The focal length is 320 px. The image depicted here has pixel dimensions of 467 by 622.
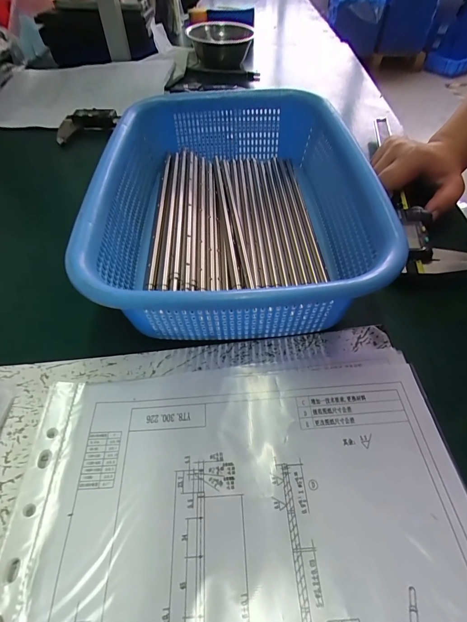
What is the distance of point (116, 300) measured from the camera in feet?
0.55

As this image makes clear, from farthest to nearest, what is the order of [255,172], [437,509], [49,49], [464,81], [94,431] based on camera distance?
[464,81] → [49,49] → [255,172] → [94,431] → [437,509]

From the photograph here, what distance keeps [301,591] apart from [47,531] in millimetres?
127

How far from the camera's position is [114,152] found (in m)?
0.27

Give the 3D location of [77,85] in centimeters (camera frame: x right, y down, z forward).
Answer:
(-26.8, -38.8, 54.2)

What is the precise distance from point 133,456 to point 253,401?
3.06 inches

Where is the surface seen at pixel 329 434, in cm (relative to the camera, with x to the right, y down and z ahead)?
(5.7, 7.3, 18.7)

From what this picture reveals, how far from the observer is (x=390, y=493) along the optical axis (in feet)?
0.55

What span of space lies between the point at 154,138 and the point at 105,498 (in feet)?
1.10

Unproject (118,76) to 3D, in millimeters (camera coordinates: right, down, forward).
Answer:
(-189, -383, 516)

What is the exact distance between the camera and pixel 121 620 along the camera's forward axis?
0.466 ft

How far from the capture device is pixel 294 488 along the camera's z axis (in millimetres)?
171

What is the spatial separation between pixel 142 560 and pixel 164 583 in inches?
0.58

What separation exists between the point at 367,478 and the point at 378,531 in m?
0.02

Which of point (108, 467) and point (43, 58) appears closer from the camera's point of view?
point (108, 467)

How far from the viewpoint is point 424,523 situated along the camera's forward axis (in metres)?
0.16

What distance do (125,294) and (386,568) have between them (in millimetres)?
185

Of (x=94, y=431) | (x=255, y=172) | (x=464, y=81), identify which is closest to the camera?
(x=94, y=431)

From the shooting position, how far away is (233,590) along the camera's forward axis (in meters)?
0.15

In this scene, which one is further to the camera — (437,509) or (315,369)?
(315,369)

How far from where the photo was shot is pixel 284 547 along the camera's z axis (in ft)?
0.51

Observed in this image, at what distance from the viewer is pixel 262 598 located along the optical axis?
0.14 metres

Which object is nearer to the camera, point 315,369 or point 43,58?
point 315,369
